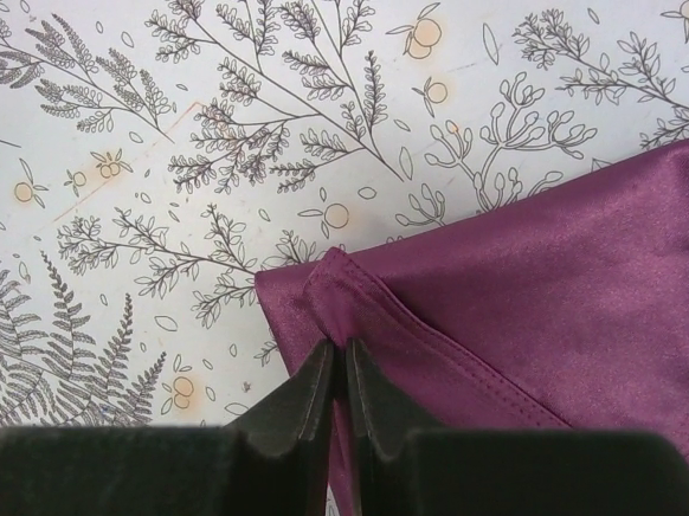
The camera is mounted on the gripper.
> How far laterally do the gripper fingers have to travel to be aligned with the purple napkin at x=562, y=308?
7.4 cm to the right
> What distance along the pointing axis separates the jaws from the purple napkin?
1.3 cm
